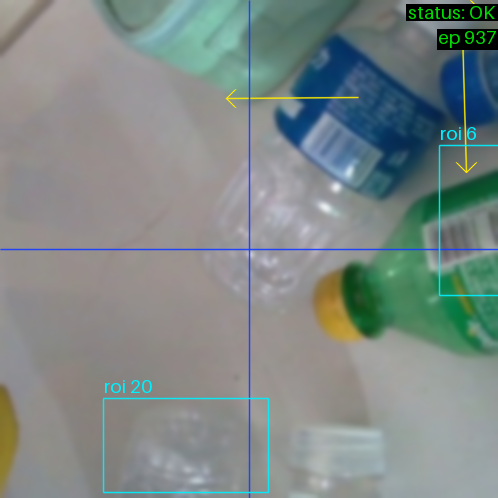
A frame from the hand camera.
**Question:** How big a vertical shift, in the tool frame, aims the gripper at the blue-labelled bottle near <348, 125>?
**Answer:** up: 0.6 cm

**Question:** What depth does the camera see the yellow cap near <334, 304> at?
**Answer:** 22.2 cm

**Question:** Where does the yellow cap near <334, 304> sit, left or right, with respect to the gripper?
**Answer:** right

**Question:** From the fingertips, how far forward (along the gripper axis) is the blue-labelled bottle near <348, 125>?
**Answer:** 14.2 cm

